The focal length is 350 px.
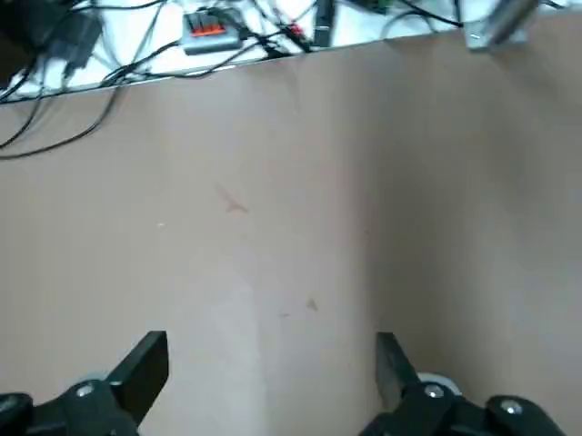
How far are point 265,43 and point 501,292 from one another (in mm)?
536

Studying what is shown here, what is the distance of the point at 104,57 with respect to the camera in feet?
2.00

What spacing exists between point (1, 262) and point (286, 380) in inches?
20.87

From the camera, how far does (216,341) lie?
1.834 feet

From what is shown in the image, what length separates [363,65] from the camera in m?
0.56

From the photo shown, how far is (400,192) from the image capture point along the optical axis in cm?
54.3

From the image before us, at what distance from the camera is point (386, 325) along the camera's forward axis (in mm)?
533

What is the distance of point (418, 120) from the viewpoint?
54.6 cm

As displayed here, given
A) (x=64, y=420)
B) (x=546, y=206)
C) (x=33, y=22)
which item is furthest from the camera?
(x=33, y=22)

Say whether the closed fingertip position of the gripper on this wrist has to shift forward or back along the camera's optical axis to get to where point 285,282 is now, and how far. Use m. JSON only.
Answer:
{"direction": "forward", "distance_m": 0.398}

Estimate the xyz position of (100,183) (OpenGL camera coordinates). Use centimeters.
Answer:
(-32.7, 6.7, -59.7)

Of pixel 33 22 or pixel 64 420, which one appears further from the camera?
pixel 33 22

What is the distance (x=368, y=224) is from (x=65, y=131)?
1.780 ft

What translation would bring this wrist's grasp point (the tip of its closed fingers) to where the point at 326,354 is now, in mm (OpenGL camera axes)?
(61, -151, -383)

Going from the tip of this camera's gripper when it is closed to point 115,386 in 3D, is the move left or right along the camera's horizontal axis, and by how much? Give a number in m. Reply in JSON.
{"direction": "left", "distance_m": 0.045}

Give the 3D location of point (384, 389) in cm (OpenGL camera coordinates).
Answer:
(3.2, -5.8, -12.3)

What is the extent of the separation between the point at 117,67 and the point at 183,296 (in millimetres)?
411

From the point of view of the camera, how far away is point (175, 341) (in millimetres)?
566

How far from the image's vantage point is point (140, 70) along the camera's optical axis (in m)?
0.60

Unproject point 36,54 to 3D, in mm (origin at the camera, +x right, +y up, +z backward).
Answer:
(-441, 291, -604)

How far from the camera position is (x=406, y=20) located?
56.0cm

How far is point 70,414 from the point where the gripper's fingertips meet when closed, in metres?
0.08

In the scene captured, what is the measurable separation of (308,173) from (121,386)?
47.9cm

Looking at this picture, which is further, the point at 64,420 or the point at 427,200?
the point at 427,200

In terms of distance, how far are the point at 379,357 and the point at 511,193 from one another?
502mm

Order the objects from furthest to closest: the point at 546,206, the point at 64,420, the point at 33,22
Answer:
the point at 33,22 → the point at 546,206 → the point at 64,420

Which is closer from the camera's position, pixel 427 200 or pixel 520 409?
pixel 520 409
